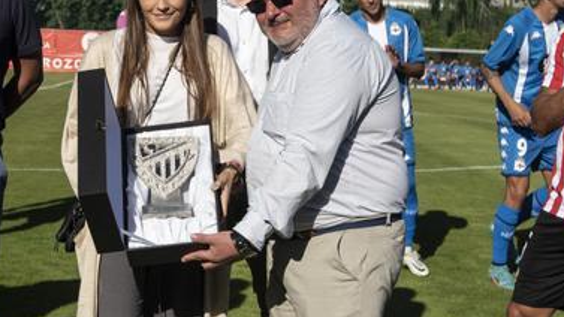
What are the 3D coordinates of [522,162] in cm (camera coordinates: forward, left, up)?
(880, -178, -3)

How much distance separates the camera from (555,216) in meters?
4.88

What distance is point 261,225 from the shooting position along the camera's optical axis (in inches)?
146

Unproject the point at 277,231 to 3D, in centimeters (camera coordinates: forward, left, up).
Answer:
(371, 1, -23)

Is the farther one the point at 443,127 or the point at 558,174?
the point at 443,127

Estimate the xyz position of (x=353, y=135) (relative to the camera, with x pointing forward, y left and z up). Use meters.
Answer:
(3.85, -0.23, 0.08)

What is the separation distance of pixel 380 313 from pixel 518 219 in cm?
500

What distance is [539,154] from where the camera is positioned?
8732 millimetres

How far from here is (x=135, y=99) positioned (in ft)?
14.0

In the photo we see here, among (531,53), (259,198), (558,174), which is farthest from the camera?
(531,53)

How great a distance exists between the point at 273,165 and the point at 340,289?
0.47 meters

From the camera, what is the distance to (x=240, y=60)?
5102 mm

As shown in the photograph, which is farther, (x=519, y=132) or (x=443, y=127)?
(x=443, y=127)

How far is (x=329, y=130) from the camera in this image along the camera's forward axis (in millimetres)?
3647

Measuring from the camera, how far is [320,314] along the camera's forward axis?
3.91 m

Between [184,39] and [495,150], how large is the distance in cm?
1390

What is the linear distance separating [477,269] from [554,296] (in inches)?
168

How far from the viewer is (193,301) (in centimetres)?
438

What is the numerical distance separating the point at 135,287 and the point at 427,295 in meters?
4.26

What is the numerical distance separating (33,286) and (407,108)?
3251 millimetres

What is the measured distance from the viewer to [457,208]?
1214cm

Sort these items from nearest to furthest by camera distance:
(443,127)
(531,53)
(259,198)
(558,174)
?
(259,198) < (558,174) < (531,53) < (443,127)

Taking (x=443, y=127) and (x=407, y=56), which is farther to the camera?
(x=443, y=127)
